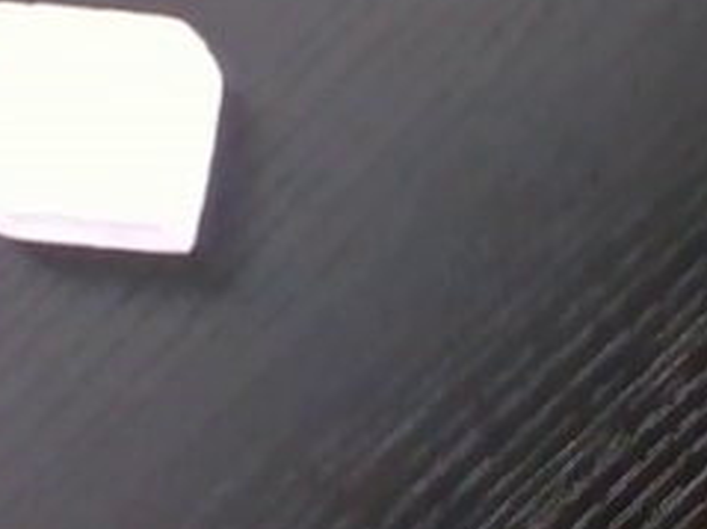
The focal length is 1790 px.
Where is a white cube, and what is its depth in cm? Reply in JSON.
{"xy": [84, 146], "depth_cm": 30.1}
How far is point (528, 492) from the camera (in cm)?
29.6
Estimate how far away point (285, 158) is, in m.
0.32
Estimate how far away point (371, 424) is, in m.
0.30
